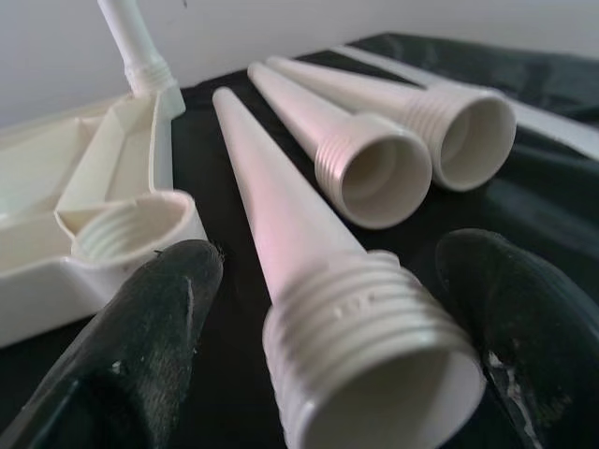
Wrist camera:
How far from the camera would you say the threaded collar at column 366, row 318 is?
3.0 in
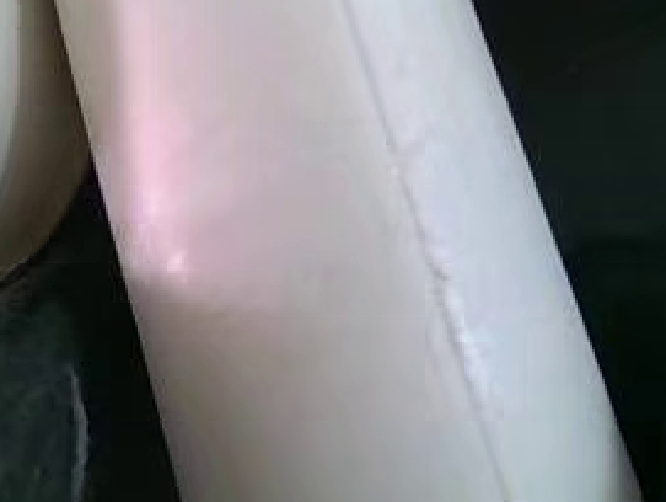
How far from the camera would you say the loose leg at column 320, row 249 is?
2.8 in
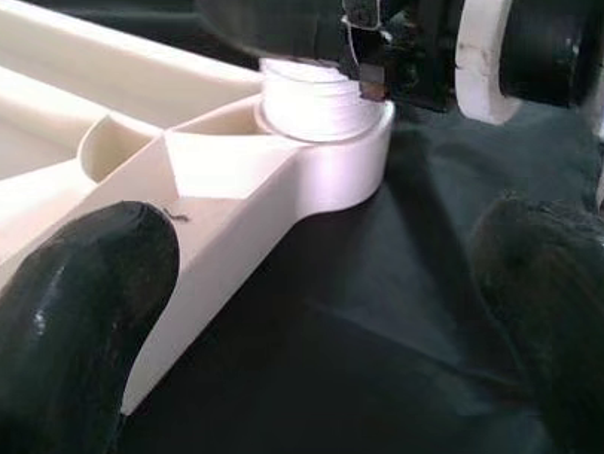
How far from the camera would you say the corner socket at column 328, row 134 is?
8.8 in
